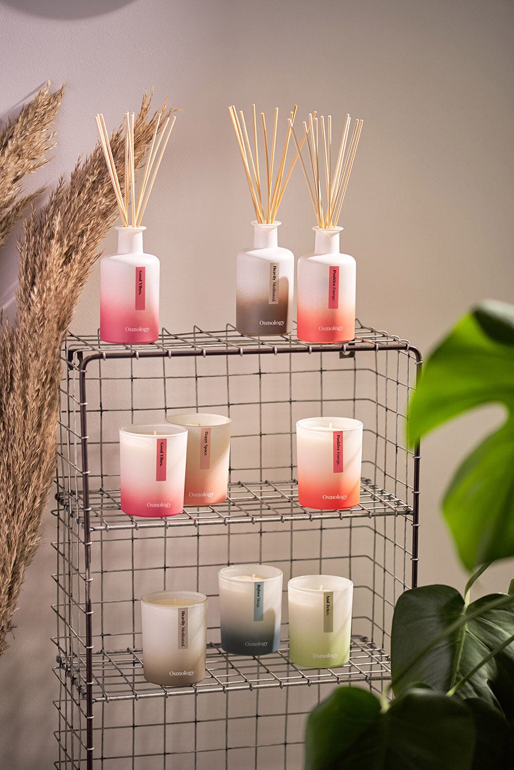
Operator: What's the grasp width for the reed diffuser bottle at pixel column 131, row 256? Use cm. A rough figure will do. Spell it out.
Robot: five centimetres
Operator: Does the bundle of reed sticks at pixel column 252, row 167 measure less than 11 centimetres from side to side? Return a boolean.
Robot: true
Operator: Determine whether the grey ombre candle jar at pixel column 250, row 608 is narrower than 3 centimetres. Return a boolean.
Robot: false
Operator: Edge to edge, how wide is the candle in frosted glass jar at pixel column 174, row 637? Use cm. A rough figure will do. Spell it out.
Robot: six centimetres
Operator: How long does the candle in frosted glass jar at pixel column 174, row 637 measure from end to end? Use cm. A rough figure will do. Spell it out.
Robot: ten centimetres
Operator: From end to end, how long is the grey ombre candle jar at pixel column 250, row 608? Use cm. A rough figure will do. Spell it out.
Robot: nine centimetres
